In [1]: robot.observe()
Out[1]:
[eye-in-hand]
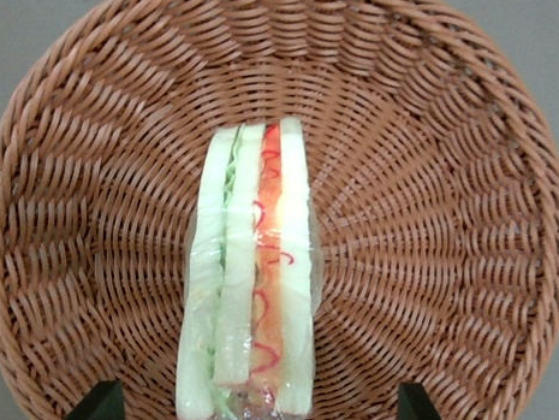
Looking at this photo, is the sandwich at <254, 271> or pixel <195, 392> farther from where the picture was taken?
the sandwich at <254, 271>
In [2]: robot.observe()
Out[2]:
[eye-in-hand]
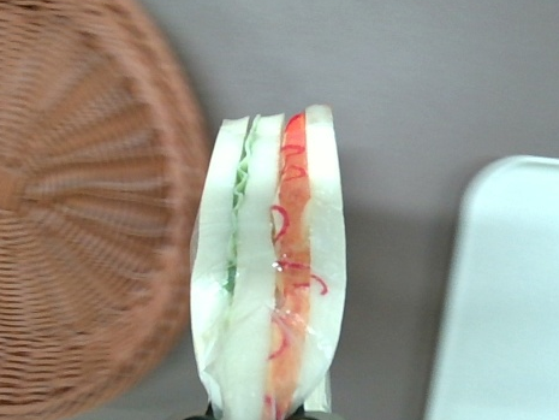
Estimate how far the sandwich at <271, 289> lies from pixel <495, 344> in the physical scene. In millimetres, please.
231 millimetres
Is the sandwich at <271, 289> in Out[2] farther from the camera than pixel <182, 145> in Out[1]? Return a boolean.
false
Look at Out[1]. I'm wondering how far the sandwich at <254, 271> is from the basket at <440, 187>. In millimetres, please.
135 millimetres
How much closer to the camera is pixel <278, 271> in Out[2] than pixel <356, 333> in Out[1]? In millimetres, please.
125 millimetres
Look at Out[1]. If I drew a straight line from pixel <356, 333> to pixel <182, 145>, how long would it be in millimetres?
147 millimetres
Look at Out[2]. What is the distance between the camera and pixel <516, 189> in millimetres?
286 millimetres
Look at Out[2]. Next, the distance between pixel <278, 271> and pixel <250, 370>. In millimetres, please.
30 millimetres
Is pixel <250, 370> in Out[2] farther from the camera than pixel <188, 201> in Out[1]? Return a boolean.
false
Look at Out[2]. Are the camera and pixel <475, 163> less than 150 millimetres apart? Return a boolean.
false
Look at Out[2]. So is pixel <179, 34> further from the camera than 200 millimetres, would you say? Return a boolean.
true
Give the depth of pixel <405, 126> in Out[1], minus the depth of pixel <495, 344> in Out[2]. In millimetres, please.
-41 millimetres
